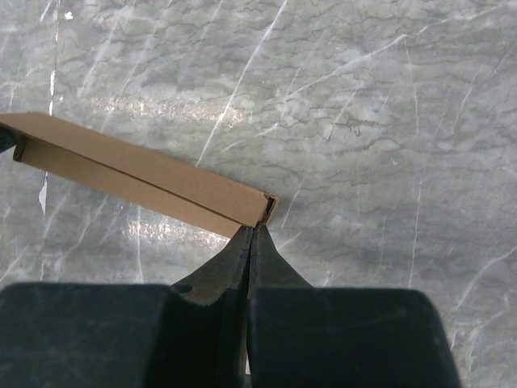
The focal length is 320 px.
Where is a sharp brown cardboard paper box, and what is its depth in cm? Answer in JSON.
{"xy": [132, 173], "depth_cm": 15.1}
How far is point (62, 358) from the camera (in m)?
0.030
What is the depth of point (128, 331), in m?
0.032
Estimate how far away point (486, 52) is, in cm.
21.3
